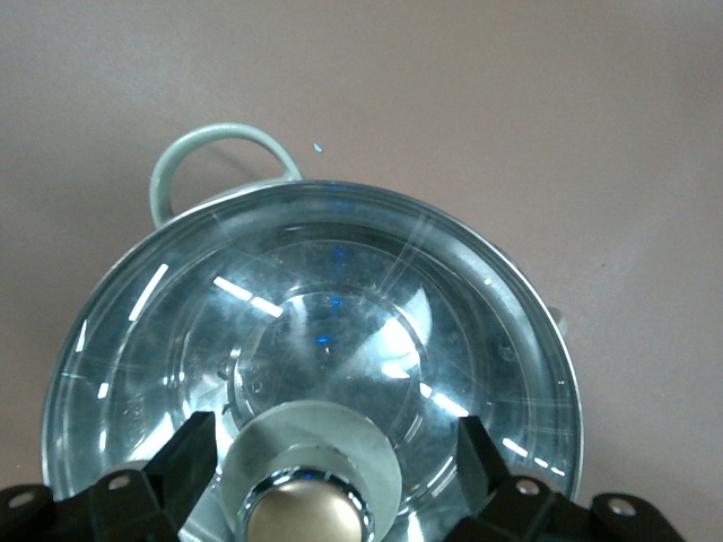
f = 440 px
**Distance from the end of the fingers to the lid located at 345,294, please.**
145 millimetres

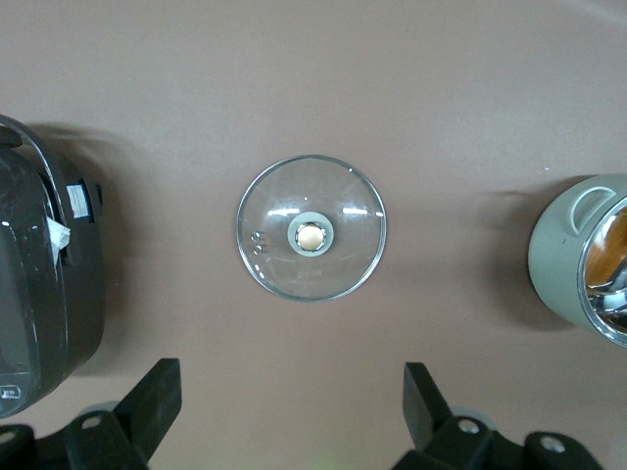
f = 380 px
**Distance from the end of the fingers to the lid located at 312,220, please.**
434 millimetres

